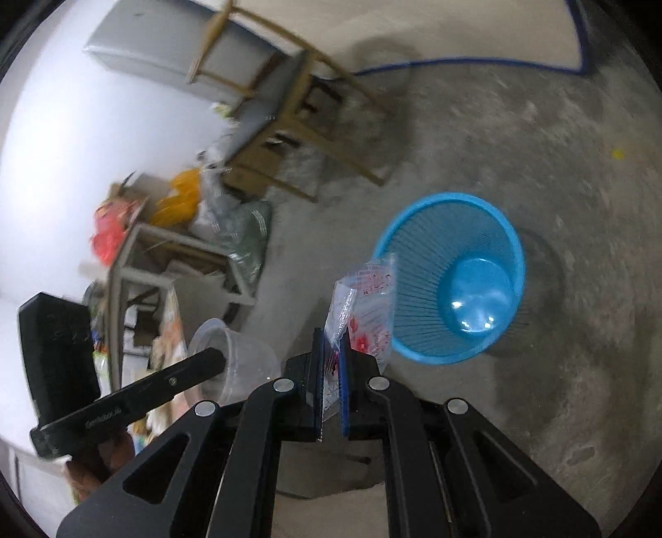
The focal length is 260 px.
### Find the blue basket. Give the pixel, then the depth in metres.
[455, 277], 0.5 m

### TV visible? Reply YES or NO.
NO

